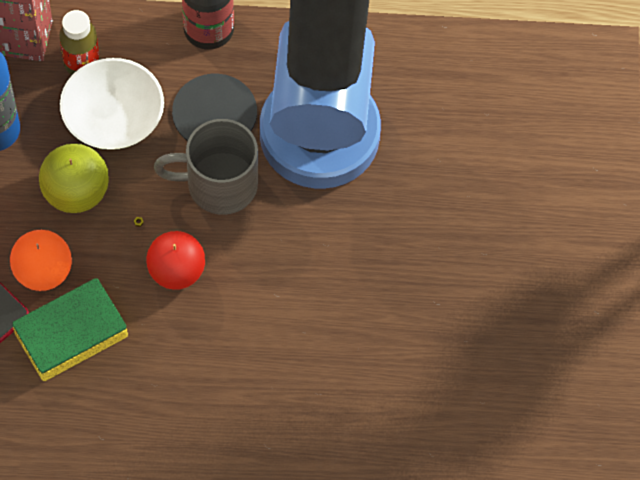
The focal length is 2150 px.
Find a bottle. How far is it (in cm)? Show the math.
Pixel: (78, 41)
Endpoints: (61, 44), (96, 38)
Span in pixels = sqrt((96 - 61)**2 + (44 - 38)**2) = 36 px
True span ~ 3.9 cm
Distance from the camera = focal length * true span / span in pixels = 2150 * 3.9 / 36 = 232.9 cm
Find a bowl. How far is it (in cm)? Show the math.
Pixel: (111, 103)
Endpoints: (67, 125), (157, 81)
Span in pixels = sqrt((157 - 67)**2 + (125 - 81)**2) = 100 px
True span ~ 11.4 cm
Distance from the camera = focal length * true span / span in pixels = 2150 * 11.4 / 100 = 245.1 cm
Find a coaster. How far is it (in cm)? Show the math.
Pixel: (213, 103)
Endpoints: (172, 111), (254, 98)
Span in pixels = sqrt((254 - 172)**2 + (111 - 98)**2) = 83 px
True span ~ 9.5 cm
Distance from the camera = focal length * true span / span in pixels = 2150 * 9.5 / 83 = 246.1 cm
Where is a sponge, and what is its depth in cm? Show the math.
Pixel: (70, 329)
Endpoints: (26, 352), (113, 305)
Span in pixels = sqrt((113 - 26)**2 + (352 - 305)**2) = 99 px
True span ~ 10.7 cm
Distance from the camera = focal length * true span / span in pixels = 2150 * 10.7 / 99 = 232.4 cm
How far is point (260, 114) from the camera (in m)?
2.465
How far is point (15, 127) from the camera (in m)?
2.423
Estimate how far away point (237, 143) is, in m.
2.409
